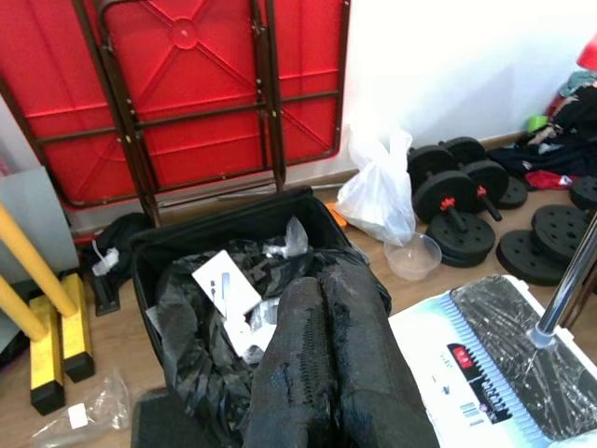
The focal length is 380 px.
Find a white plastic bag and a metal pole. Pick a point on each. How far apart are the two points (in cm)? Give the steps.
White plastic bag: at (374, 200), depth ≈ 123.5 cm
Metal pole: at (573, 274), depth ≈ 47.6 cm
Offset across the image ≈ 17.8 cm
Depth offset = 123.5 − 47.6 = 75.9 cm
Distance = √(offset across the image² + depth offset²) = √(17.8² + 75.9²) = 78.0 cm
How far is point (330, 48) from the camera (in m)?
1.058
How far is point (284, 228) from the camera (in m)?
1.022
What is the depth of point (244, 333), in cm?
86.9
